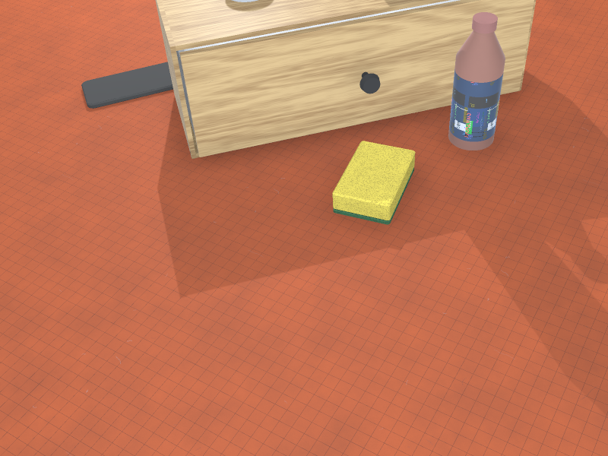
Need the closer of the spot at 349,215 and the phone @ 127,85 to the camera.
=> spot at 349,215
Which is closer to where the photo was taken from, the spot at 533,42 or the spot at 267,134?
=> spot at 267,134
Looking at this photo, what's the depth of the bottle @ 476,86 (millimeters)? Roughly is fine. Digits only.
=> 964
what is distance of the sponge @ 374,182 to the camera
Give it in millimeters. Roughly is fine. Digits only.
=> 944
depth of the spot at 311,61
Give it in millimeters. Roughly is fine. Digits only.
=> 987
